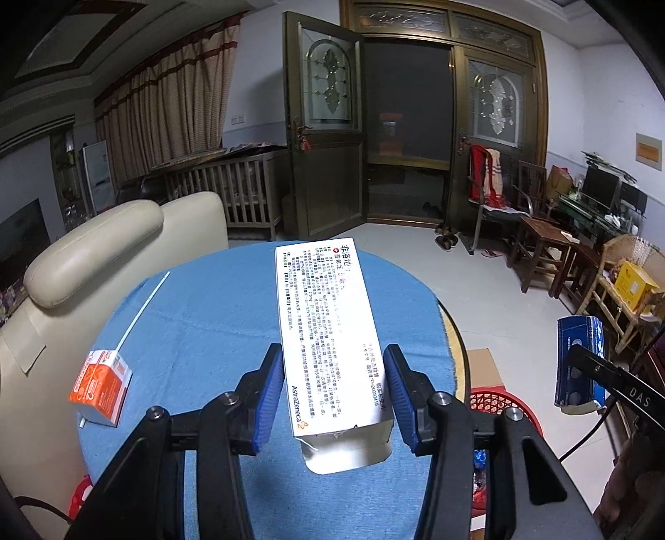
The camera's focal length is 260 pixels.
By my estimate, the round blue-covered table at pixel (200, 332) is 0.476 metres from the camera.
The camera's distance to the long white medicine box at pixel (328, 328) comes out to 0.114 metres.
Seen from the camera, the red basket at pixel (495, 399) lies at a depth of 0.377 metres.
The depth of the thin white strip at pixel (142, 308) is 0.538 metres.
